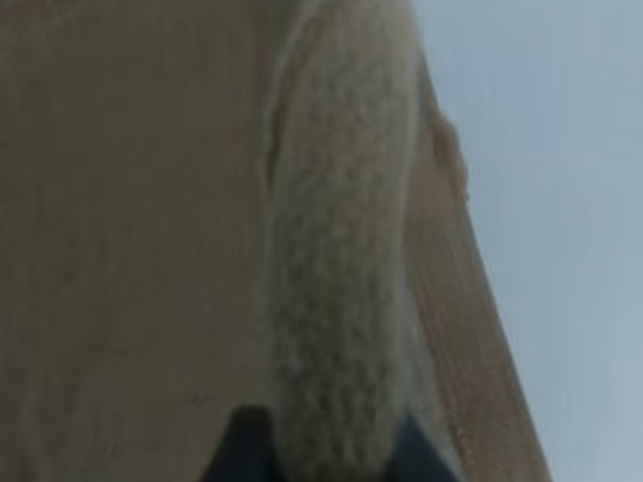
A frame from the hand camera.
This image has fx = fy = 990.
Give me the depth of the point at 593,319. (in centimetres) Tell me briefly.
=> 39.9 centimetres or so.
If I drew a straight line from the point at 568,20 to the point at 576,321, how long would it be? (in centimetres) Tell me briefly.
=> approx 12.4 centimetres
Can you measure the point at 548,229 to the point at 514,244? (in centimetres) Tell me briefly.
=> Just about 1.6 centimetres.
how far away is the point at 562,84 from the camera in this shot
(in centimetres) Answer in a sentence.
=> It's roughly 41.0 centimetres from the lens.
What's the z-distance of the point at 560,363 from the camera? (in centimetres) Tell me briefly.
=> Depth: 39.2 centimetres.
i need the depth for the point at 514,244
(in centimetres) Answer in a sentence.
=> It's 39.5 centimetres away.
